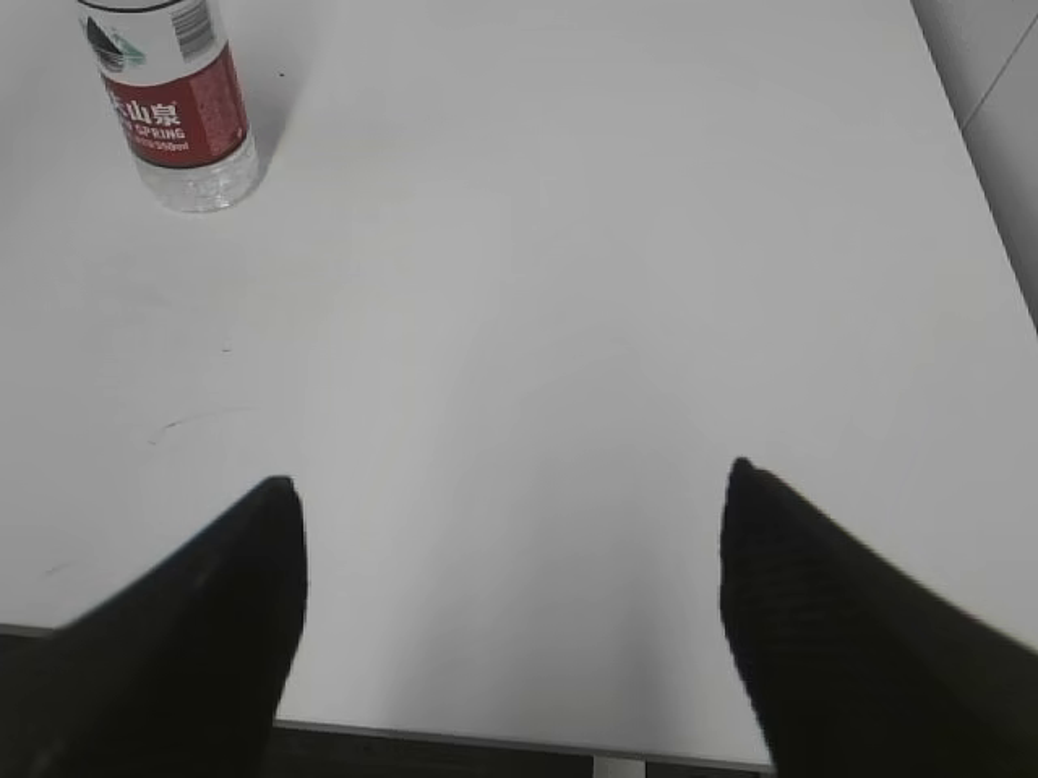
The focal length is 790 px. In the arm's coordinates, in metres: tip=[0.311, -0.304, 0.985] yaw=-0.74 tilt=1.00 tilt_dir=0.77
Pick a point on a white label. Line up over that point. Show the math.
White label: at (146, 47)
Going straight down, the gripper lands at: (451, 732)
Gap right in the image ≈ -0.144 m
Gap up in the image ≈ 0.261 m
Image right, in the arm's axes = (cos(yaw), sin(yaw)) = (cos(-0.74), sin(-0.74)) = (0.738, -0.674)
Image up, in the arm's axes = (-sin(yaw), cos(yaw)) = (0.674, 0.738)
Move = gap right * image right + gap up * image up = -0.144 * (0.738, -0.674) + 0.261 * (0.674, 0.738) = (0.070, 0.290) m
New position = tip + move = (0.311, -0.304) + (0.070, 0.290) = (0.381, -0.014) m
Distance to move = sqrt(0.070^2 + 0.290^2) = 0.298 m
Already lined up (within 0.02 m)? 0.298 >= 0.02, so no
